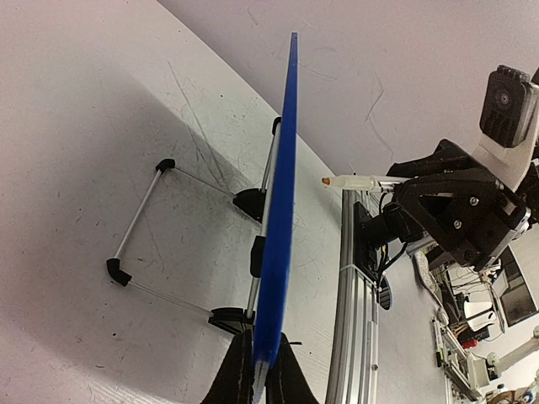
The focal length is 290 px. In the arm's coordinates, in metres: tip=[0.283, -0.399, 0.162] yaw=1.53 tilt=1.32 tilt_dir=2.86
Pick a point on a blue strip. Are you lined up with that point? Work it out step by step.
Blue strip: at (278, 252)
Where the gripper would land if lowered vertically: (126, 370)
Offset right in the image ≈ -0.032 m (as if seen from straight overhead; perspective puts the point's pixel right of the landing spot)
Offset up in the image ≈ 0.006 m
Image right, in the arm's axes = (cos(yaw), sin(yaw)) = (cos(1.53), sin(1.53)) = (0.041, 0.999)
Image up, in the arm's axes = (-sin(yaw), cos(yaw)) = (-0.999, 0.041)
Move = offset right × image right + offset up × image up = -0.032 × (0.041, 0.999) + 0.006 × (-0.999, 0.041) = (-0.007, -0.032) m
New position = tip + move = (0.283, -0.399) + (-0.007, -0.032) = (0.276, -0.431) m
Length of the move = √((-0.007)² + (-0.032)²) = 0.033 m
Lined up (within 0.02 m)? 0.033 ≥ 0.02, so no
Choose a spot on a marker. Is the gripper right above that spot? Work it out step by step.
Marker: at (354, 183)
Where the gripper would land if lowered vertically: (126, 370)
Offset right in the image ≈ 0.036 m
Offset up in the image ≈ 0.082 m
Image right, in the arm's axes = (cos(yaw), sin(yaw)) = (cos(1.53), sin(1.53)) = (0.041, 0.999)
Image up, in the arm's axes = (-sin(yaw), cos(yaw)) = (-0.999, 0.041)
Move = offset right × image right + offset up × image up = 0.036 × (0.041, 0.999) + 0.082 × (-0.999, 0.041) = (-0.080, 0.039) m
New position = tip + move = (0.283, -0.399) + (-0.080, 0.039) = (0.203, -0.360) m
Length of the move = √((-0.080)² + 0.039²) = 0.089 m
Lined up (within 0.02 m)? 0.089 ≥ 0.02, so no
